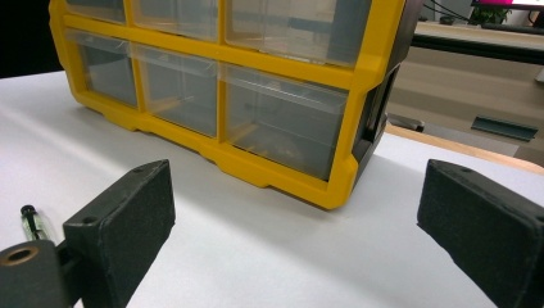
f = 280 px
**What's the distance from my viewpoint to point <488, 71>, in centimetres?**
110.1 centimetres.

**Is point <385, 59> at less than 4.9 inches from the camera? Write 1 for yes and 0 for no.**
0

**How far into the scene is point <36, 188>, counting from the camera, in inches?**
9.3 inches.

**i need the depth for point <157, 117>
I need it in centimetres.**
32.6 centimetres.

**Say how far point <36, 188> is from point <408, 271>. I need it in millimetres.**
304 millimetres.

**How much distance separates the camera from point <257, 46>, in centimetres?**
22.4 centimetres.

